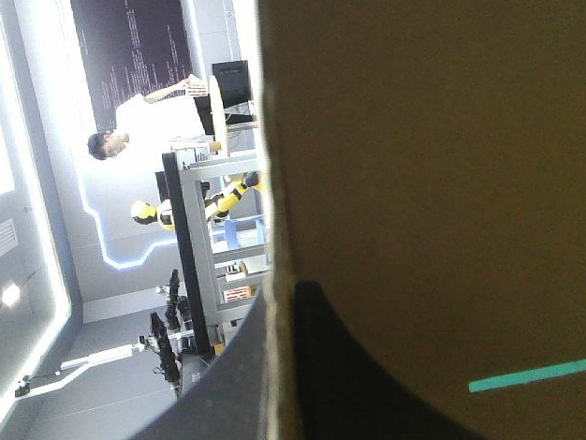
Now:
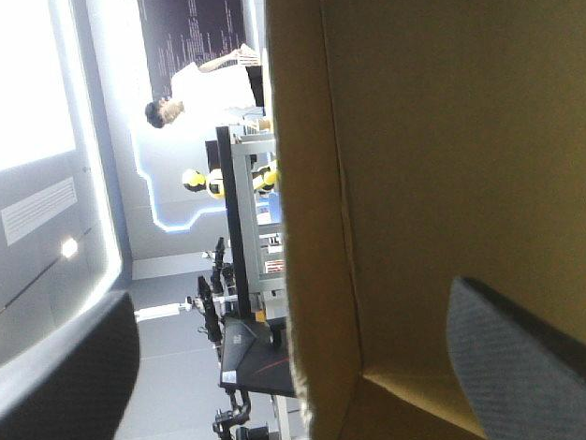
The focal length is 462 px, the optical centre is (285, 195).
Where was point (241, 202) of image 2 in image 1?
[193, 232]
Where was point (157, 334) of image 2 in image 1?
[110, 380]
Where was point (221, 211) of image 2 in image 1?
[174, 242]
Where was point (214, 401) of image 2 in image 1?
out of view
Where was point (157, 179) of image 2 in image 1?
[105, 214]
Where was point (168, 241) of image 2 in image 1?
[121, 278]
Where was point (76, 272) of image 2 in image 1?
[19, 321]
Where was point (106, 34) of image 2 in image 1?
[45, 68]
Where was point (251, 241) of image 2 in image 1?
[206, 271]
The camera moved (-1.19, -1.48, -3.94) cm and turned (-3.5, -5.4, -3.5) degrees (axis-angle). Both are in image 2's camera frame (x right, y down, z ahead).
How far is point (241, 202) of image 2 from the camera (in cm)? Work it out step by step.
Match in image 1: (193, 232)
Lens distortion: small
Without the rotation = (193, 232) rotated by (3.5, 5.4, 3.5) degrees = (237, 199)
Shift in x = 237 - 241 = -4 px, too small to triangulate
Depth by eye ~ 165.3 cm
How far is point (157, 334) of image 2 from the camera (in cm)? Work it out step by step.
Match in image 1: (110, 380)
Lens distortion: small
Without the rotation = (110, 380) rotated by (3.5, 5.4, 3.5) degrees = (152, 334)
Shift in x = 152 - 157 = -5 px, too small to triangulate
Depth by eye ~ 384.8 cm
